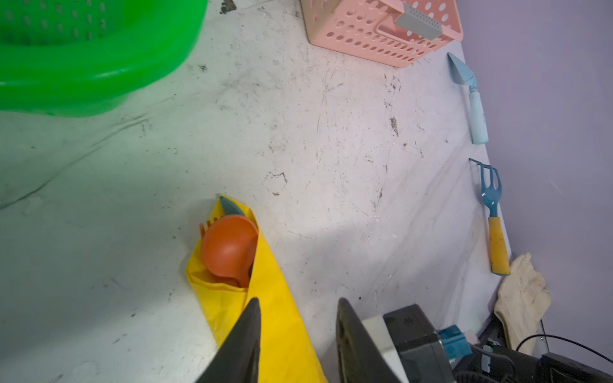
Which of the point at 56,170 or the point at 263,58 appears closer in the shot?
the point at 56,170

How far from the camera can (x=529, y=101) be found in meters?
0.48

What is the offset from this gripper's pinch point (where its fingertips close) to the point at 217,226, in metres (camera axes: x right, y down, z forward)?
(-0.055, -0.027, 0.051)

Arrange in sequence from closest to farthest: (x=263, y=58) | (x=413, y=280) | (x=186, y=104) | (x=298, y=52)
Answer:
(x=186, y=104), (x=263, y=58), (x=298, y=52), (x=413, y=280)

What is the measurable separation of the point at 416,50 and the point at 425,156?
14.6 cm

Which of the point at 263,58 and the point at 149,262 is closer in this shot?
the point at 149,262

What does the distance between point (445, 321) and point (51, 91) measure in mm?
422

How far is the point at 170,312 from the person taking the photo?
0.14 metres

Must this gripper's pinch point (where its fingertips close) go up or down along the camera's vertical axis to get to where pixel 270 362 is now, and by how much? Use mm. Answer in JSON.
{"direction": "down", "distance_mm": 67}

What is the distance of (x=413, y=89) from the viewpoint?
36.2 centimetres

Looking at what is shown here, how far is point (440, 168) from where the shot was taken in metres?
0.37

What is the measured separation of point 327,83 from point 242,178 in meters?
0.15

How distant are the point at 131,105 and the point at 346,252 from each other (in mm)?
218

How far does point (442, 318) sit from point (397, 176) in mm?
198

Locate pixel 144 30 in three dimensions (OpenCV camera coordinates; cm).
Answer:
(-5.4, -5.1, 7.4)

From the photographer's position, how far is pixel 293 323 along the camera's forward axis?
17.0 centimetres

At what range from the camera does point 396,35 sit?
0.26m

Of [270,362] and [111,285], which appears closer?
[111,285]

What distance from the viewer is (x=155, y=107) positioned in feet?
0.51

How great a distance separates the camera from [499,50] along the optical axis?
50.9 centimetres

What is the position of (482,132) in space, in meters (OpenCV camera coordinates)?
(0.374, -0.108, 0.443)

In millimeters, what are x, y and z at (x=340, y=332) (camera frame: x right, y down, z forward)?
(16, 53, 85)

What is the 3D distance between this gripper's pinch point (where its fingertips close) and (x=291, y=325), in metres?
0.09

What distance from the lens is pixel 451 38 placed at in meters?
0.27

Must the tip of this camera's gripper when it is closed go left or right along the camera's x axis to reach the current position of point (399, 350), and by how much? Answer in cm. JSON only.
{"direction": "right", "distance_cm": 5.5}

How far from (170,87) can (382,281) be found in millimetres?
274

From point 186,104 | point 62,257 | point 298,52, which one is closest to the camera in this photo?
point 62,257
